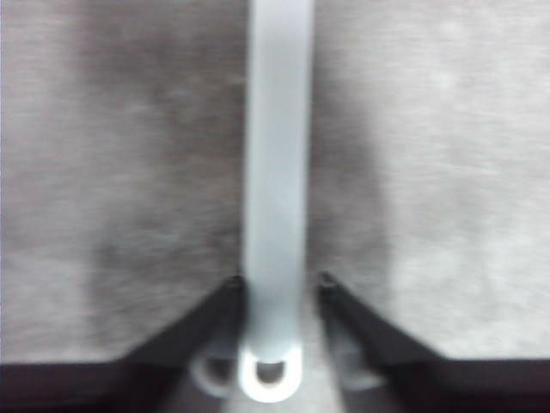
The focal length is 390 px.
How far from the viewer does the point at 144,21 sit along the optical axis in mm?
128

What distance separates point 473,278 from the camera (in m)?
0.146

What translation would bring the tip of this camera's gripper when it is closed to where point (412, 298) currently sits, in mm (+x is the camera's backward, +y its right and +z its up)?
(-7, 47, -6)

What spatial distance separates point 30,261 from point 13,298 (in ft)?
0.038

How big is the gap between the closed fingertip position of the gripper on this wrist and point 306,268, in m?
0.010

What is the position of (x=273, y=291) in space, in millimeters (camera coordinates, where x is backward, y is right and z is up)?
(-118, -2, -25)

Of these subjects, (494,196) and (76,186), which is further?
(494,196)

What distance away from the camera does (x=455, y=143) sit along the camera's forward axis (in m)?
0.148

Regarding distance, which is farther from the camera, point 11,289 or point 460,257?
point 460,257

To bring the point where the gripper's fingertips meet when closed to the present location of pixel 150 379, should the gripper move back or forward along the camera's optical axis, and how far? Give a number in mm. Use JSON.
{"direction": "back", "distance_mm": 69}

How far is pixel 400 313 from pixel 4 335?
12.5 cm

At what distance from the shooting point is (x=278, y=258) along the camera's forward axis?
0.119 m

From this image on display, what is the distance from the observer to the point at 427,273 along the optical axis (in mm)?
142

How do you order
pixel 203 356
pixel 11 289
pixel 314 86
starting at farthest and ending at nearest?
1. pixel 314 86
2. pixel 11 289
3. pixel 203 356

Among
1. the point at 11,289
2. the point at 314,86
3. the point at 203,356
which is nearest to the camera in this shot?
the point at 203,356

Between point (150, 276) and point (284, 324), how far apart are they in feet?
0.146

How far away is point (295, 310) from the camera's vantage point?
0.119 meters

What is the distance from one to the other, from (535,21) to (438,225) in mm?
96

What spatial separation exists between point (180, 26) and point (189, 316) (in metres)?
0.094

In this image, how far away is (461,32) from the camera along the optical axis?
0.499ft

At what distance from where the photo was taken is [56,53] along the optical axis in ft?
0.401

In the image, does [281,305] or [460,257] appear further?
[460,257]

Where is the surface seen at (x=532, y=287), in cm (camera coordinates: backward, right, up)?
(-15.1, 9.7, -3.1)

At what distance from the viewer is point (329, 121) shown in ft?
0.455

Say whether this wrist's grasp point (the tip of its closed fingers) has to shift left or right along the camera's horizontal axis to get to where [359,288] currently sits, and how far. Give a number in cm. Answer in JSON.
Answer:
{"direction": "right", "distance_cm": 2.7}

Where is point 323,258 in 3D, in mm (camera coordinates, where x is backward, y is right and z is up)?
(-134, 14, -18)

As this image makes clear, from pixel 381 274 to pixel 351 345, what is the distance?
4.8 centimetres
